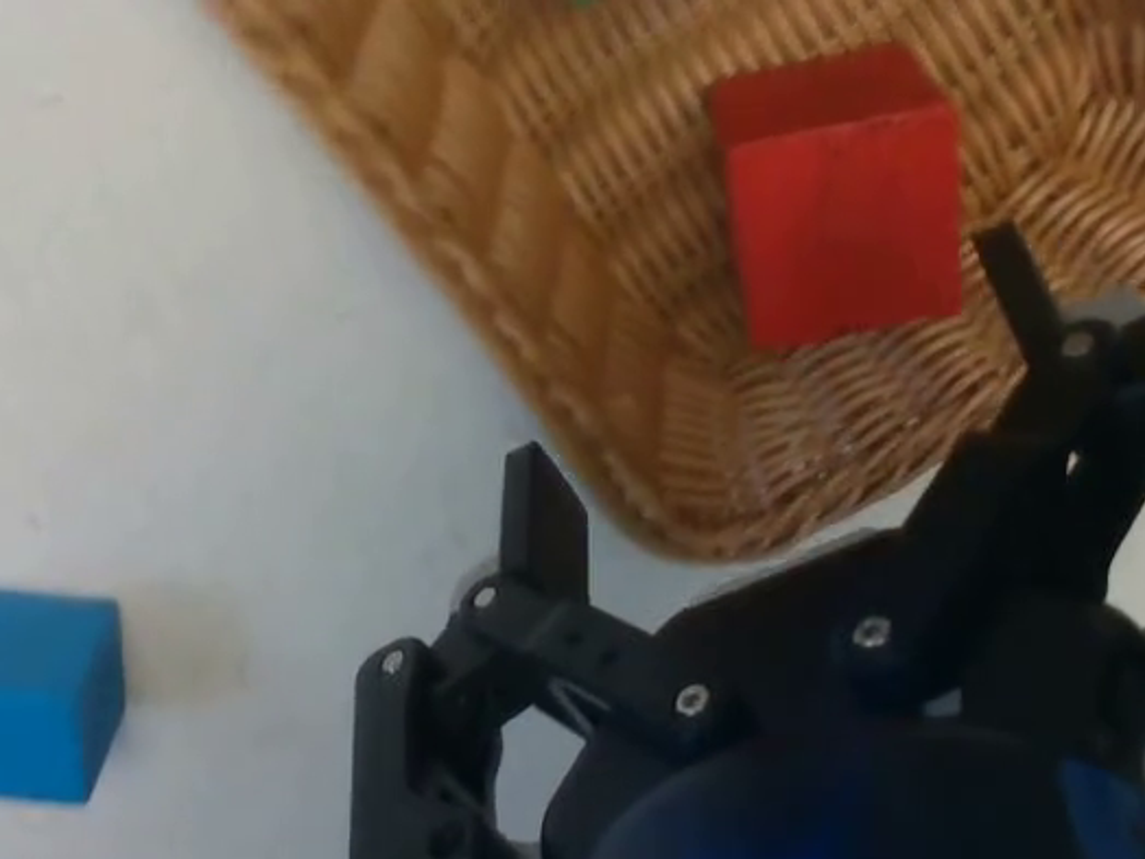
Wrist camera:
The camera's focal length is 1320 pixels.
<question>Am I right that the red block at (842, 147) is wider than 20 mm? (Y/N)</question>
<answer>Y</answer>
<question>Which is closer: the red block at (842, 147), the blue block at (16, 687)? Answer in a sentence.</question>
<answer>Looking at the red block at (842, 147) and the blue block at (16, 687), what sits nearer the lens is the red block.</answer>
